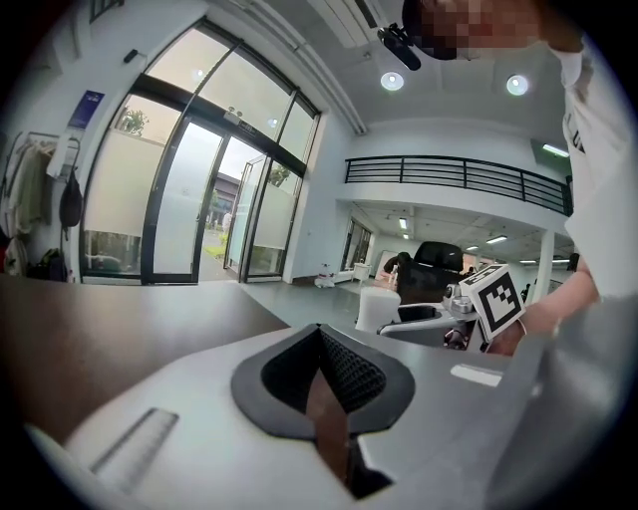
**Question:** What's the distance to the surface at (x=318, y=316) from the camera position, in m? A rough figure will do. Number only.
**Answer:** 2.11

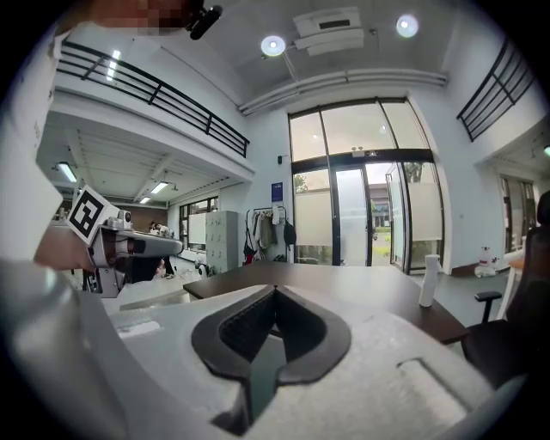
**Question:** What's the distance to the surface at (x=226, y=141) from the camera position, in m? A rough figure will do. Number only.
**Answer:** 2.68

